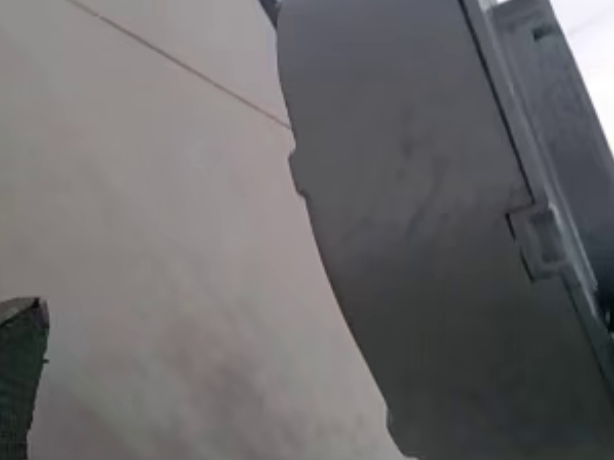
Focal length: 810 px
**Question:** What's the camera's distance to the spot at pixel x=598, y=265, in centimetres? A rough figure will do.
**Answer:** 10

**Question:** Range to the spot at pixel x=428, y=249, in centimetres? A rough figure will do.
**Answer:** 10

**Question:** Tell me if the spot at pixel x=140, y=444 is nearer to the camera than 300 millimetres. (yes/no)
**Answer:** yes

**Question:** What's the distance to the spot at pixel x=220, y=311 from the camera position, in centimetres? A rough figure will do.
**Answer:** 29

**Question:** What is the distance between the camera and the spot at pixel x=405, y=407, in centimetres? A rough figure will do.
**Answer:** 10

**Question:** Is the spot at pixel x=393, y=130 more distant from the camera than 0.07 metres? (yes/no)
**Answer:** yes

